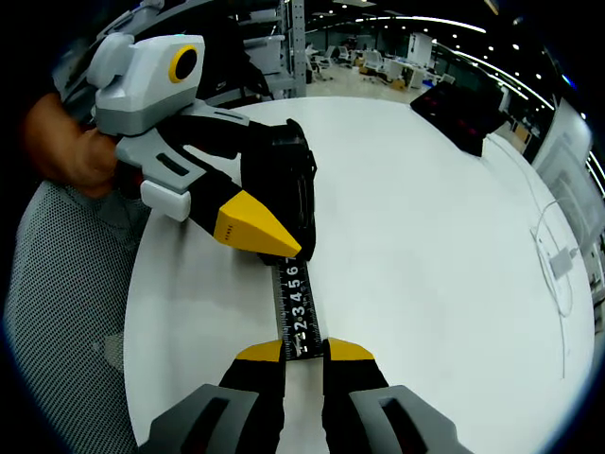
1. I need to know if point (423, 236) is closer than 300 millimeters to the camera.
Yep.
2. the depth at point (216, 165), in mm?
253
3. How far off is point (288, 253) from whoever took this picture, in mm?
121
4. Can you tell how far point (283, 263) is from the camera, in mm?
153
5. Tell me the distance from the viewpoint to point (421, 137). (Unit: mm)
276
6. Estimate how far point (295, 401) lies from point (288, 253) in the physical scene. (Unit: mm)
103
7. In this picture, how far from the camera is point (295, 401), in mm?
104
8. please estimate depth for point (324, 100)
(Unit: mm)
379
